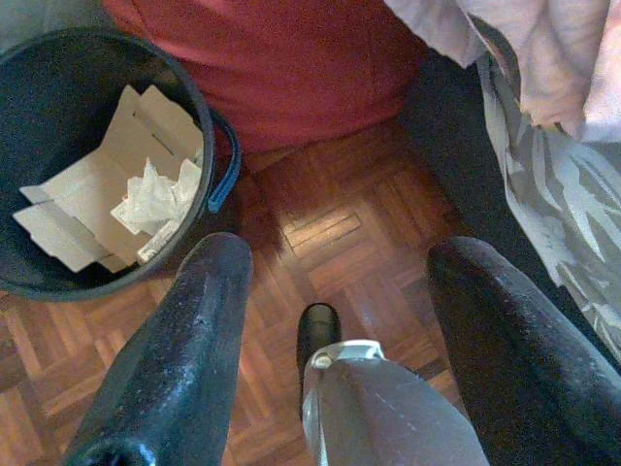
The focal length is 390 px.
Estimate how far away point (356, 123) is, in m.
0.65
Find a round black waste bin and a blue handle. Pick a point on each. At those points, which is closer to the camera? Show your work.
Round black waste bin: pixel (63, 80), depth ≈ 47.1 cm
Blue handle: pixel (216, 199), depth ≈ 38.8 cm
Comparison: 38.8 < 47.1
Closer to the camera: blue handle
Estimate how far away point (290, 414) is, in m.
0.61
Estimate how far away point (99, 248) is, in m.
0.52
